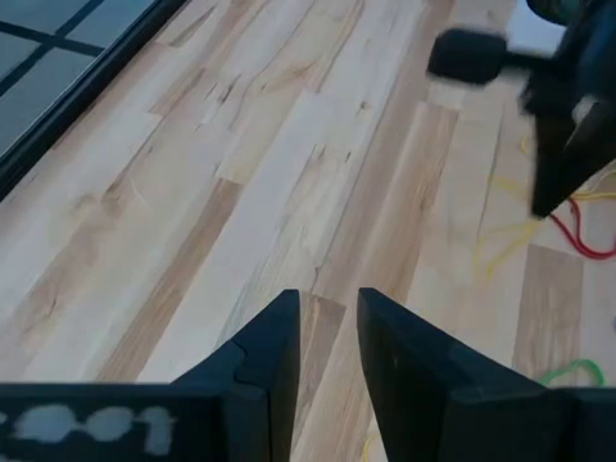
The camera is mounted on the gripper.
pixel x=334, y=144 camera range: 0.44 metres
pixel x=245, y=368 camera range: 0.06 metres
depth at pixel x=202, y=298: 0.35 metres
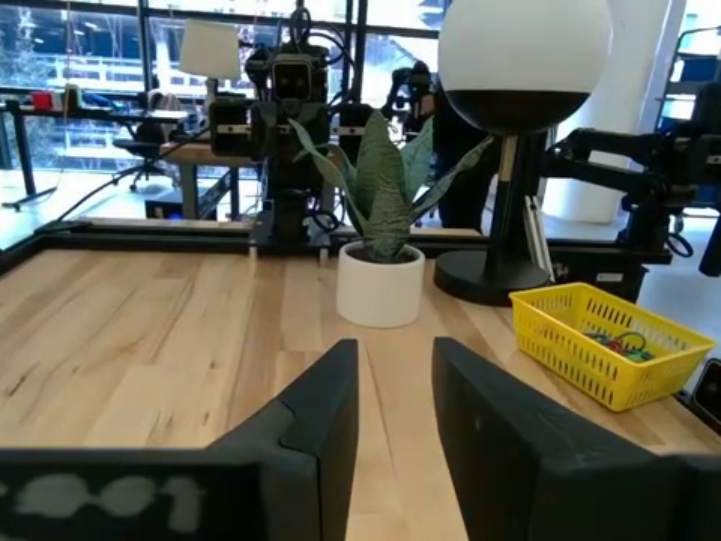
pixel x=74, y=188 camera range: 4.00 metres
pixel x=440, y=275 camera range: 0.67 metres
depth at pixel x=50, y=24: 3.67 metres
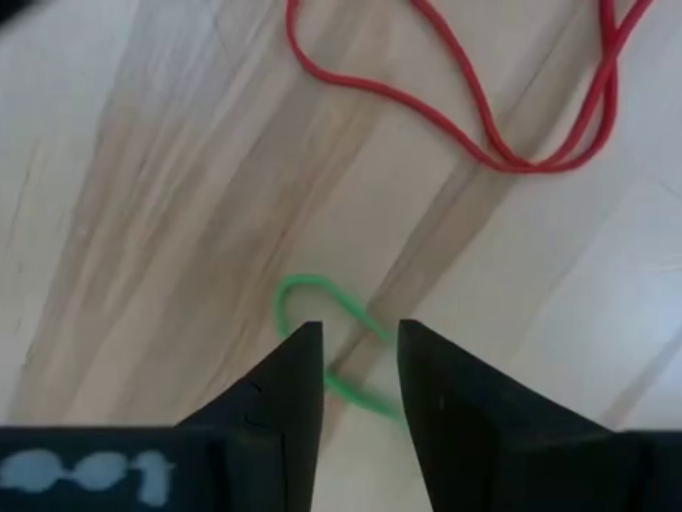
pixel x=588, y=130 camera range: 0.12 metres
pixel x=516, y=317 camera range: 0.13 metres
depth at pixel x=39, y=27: 0.11 metres
